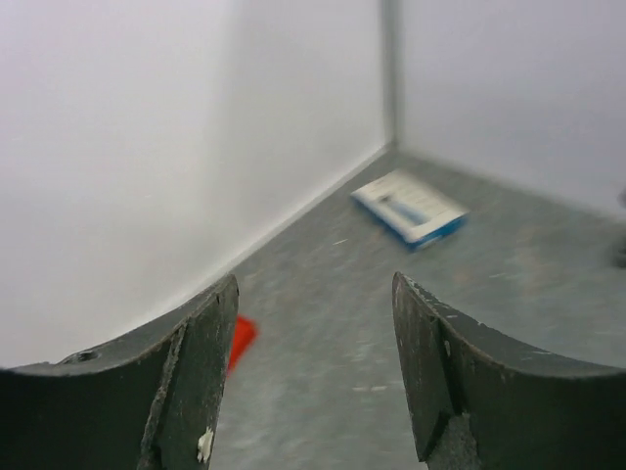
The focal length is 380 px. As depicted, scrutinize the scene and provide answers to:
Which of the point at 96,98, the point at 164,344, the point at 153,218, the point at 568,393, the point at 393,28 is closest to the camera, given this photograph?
the point at 568,393

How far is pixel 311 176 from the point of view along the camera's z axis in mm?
818

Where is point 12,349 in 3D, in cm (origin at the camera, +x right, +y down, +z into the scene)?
(-42.2, 15.5, 52.2)

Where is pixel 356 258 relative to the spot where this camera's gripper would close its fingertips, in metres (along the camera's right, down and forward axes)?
(0.068, 0.021, 0.529)

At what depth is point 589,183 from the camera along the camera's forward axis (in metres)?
0.675

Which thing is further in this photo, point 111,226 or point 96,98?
point 111,226

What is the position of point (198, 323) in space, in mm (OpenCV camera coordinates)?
(-31, 22, 98)

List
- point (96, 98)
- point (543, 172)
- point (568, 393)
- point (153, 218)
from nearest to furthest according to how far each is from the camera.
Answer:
point (568, 393), point (96, 98), point (153, 218), point (543, 172)

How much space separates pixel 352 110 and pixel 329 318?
0.466m

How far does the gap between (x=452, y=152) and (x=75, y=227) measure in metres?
0.729

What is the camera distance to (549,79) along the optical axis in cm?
63.1

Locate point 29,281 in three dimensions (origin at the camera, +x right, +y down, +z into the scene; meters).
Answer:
(-0.384, 0.060, 0.503)

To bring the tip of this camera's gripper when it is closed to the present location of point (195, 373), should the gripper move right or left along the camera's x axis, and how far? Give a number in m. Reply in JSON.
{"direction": "left", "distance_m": 0.028}

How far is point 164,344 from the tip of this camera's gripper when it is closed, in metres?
0.073

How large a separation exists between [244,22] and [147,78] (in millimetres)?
174

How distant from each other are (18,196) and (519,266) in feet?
2.323

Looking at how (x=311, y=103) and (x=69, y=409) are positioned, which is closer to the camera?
(x=69, y=409)

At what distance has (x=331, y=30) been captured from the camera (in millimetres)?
696

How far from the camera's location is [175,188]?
60.2cm

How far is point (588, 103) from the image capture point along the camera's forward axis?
610mm

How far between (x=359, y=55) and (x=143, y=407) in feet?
2.688

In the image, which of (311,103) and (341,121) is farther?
(341,121)

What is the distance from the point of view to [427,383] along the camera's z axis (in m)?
0.097

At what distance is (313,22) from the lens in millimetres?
661

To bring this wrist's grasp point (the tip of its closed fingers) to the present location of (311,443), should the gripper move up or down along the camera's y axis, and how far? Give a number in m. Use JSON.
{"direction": "down", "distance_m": 0.235}

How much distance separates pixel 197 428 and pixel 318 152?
2.438 feet

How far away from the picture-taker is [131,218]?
0.571 m
